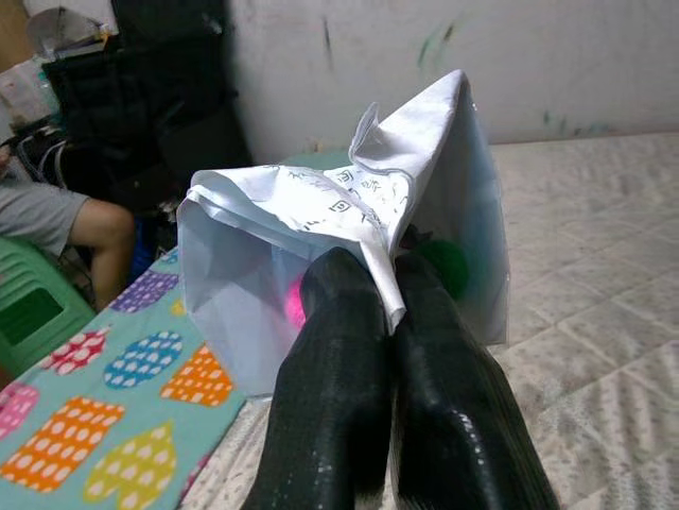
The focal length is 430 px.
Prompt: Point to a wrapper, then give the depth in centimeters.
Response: x=327, y=206, 10.5 centimeters

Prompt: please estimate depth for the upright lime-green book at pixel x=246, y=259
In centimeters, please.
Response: upright lime-green book not found

